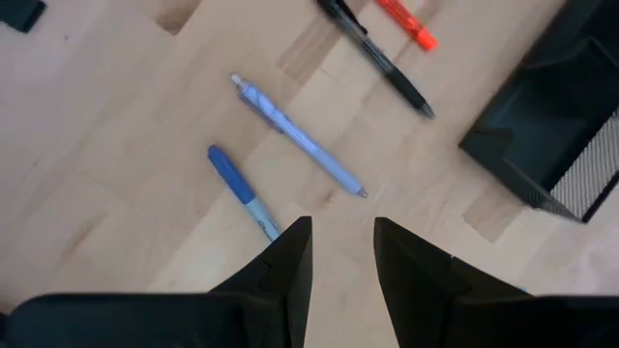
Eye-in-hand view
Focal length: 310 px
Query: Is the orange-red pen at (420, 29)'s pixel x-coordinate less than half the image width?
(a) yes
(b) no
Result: (b)
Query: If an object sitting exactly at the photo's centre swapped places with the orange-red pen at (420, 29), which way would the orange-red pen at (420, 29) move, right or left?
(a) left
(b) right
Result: (a)
